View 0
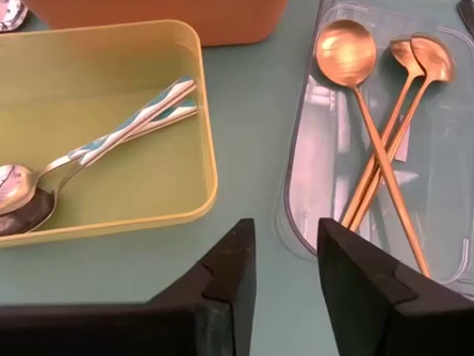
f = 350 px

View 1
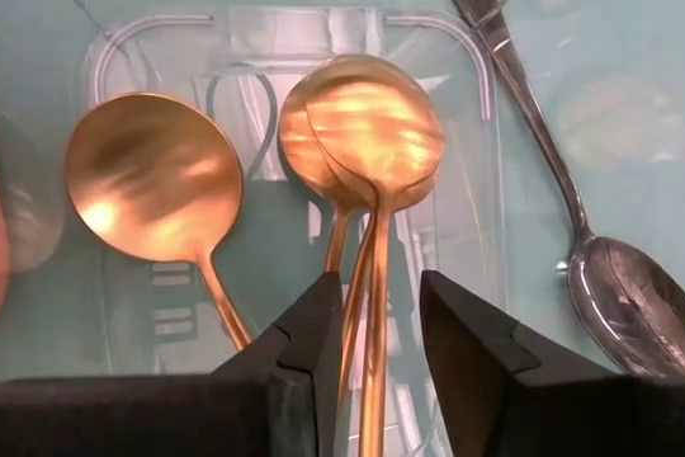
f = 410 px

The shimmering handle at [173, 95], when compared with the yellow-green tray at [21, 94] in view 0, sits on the right.
